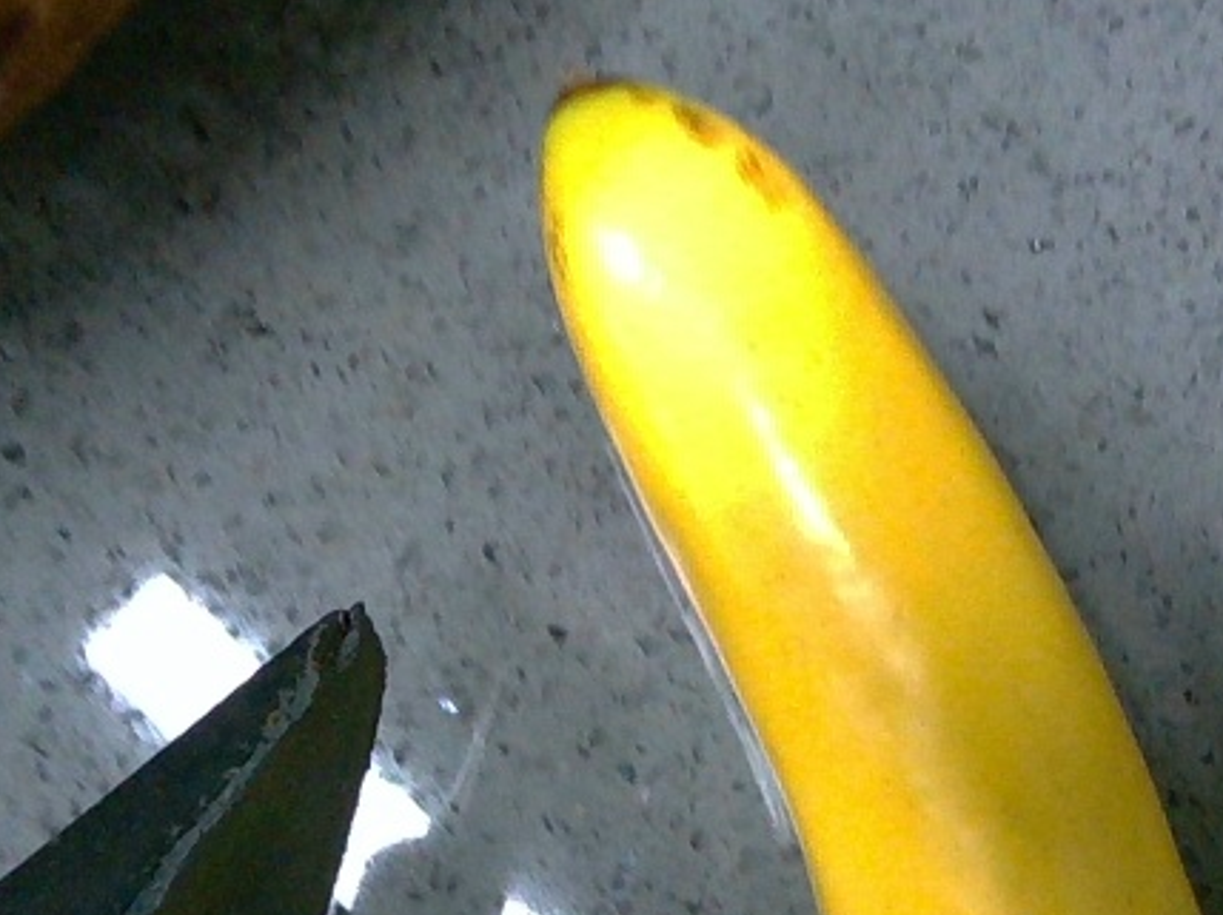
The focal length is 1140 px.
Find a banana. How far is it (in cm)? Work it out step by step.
Position in the image: (848, 540)
Edges: (710, 641), (1025, 517)
Apparent size = sqrt((1025 - 710)^2 + (641 - 517)^2) = 339 px
Physical size: about 3.6 cm
Depth = focal length * physical size / apparent size = 1140 * 3.6 / 339 = 12.1 cm
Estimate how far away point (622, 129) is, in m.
0.128
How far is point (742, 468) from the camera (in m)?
0.118
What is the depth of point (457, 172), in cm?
16.6
